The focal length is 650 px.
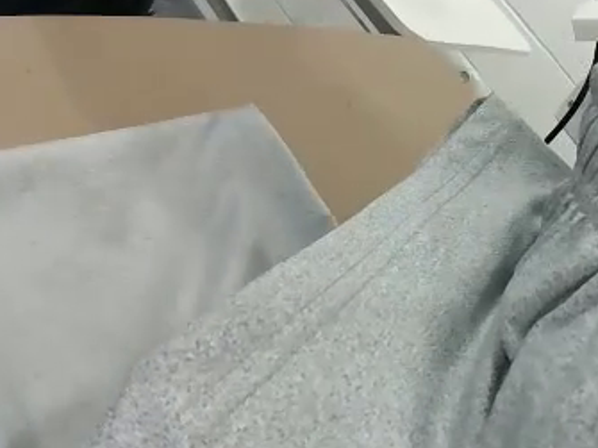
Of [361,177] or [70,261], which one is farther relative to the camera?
[361,177]

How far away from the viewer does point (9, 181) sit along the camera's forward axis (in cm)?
29.1

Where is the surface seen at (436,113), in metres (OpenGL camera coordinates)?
(0.140, 0.115, -0.651)

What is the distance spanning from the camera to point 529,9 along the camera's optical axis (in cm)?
155.5

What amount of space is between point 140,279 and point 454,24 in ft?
2.554

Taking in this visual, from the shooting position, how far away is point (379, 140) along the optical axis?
538 millimetres

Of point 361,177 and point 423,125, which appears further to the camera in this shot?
point 423,125

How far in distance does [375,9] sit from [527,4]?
919 mm

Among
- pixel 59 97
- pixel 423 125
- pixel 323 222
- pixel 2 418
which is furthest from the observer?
pixel 423 125

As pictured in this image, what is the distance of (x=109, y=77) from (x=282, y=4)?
1.708 meters

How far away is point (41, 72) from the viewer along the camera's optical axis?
1.126 ft

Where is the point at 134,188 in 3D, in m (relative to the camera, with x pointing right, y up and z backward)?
(-0.088, 0.019, -0.339)

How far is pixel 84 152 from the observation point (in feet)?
1.084

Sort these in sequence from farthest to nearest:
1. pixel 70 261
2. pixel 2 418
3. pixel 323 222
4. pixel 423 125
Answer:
pixel 423 125, pixel 323 222, pixel 70 261, pixel 2 418

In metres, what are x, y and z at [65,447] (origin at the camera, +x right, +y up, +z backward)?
(-0.095, -0.087, -0.236)

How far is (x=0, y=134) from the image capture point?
0.302m

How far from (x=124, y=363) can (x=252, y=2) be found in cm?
192.3

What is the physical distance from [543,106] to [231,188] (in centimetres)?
140.9

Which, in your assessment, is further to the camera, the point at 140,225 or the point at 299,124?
the point at 299,124

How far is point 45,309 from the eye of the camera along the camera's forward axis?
26.7cm

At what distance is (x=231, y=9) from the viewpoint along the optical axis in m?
2.078

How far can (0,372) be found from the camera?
23.7 cm

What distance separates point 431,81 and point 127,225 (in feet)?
1.541
